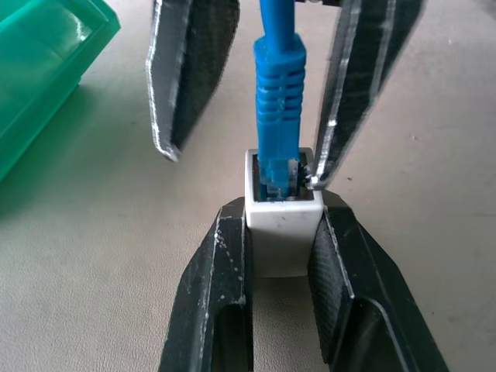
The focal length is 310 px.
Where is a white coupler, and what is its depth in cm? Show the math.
Location: (283, 225)
Opposite edges: (246, 213), (322, 213)
Size in pixels = 322 − 246 = 76 px
Physical size ≈ 1.8 cm
Depth = focal length × physical size / size in pixels = 310 × 1.8 / 76 = 7.3 cm
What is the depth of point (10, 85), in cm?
10.7
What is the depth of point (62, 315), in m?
0.09
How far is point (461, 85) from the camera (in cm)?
15.7
